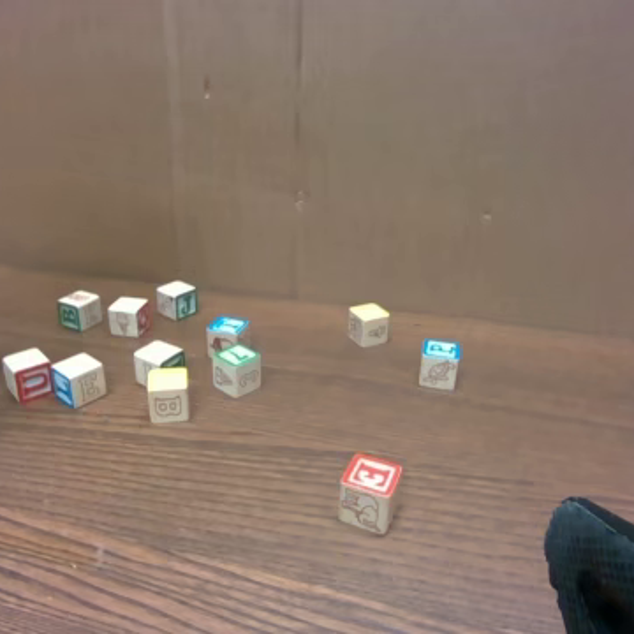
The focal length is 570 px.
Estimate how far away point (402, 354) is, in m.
0.537
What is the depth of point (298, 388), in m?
0.481
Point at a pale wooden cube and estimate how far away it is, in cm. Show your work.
Pixel: (372, 476)
Opposite edges: (359, 527), (376, 459)
Apparent span = sqrt((376 - 359)^2 + (527 - 459)^2) = 70 px
Real span: about 4.1 cm
Depth = focal length * real span / apparent span = 570 * 4.1 / 70 = 33.4 cm
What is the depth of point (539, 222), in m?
0.551
